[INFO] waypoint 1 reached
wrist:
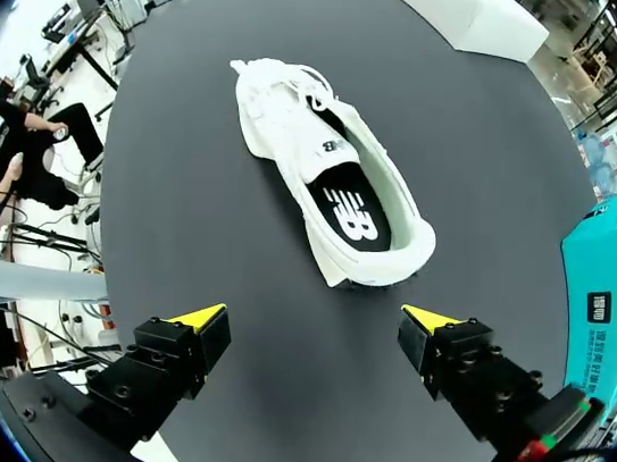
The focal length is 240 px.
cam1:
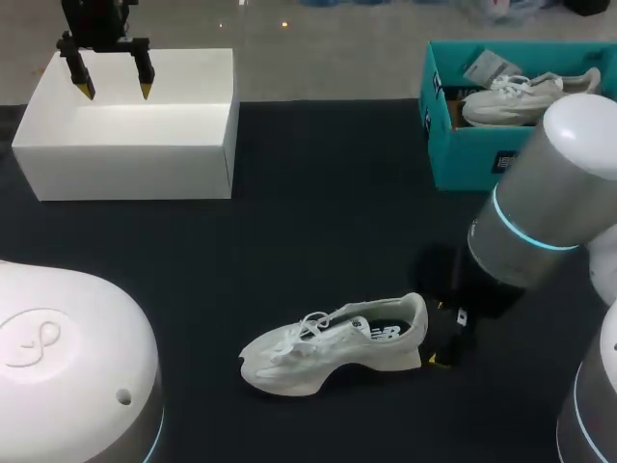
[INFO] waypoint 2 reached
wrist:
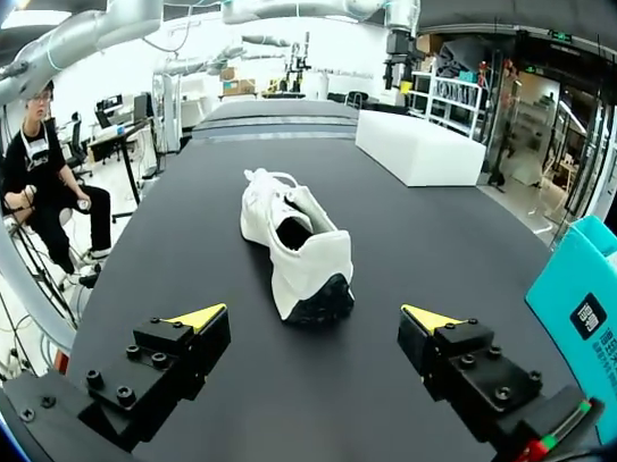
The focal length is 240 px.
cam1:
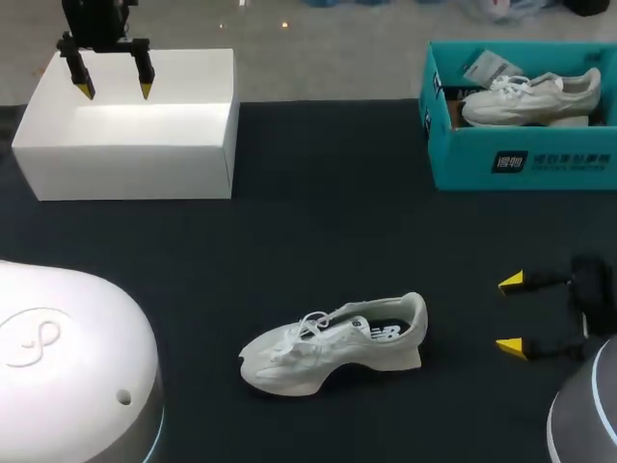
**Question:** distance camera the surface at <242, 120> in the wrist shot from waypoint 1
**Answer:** 25.3cm

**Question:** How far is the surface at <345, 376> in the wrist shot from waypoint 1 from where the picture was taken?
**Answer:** 21.9cm

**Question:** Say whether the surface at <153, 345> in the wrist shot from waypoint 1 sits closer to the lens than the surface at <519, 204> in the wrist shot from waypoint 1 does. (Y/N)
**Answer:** Y

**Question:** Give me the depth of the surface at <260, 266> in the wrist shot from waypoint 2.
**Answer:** 33.8cm

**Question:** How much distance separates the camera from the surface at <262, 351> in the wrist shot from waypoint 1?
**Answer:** 22.7cm

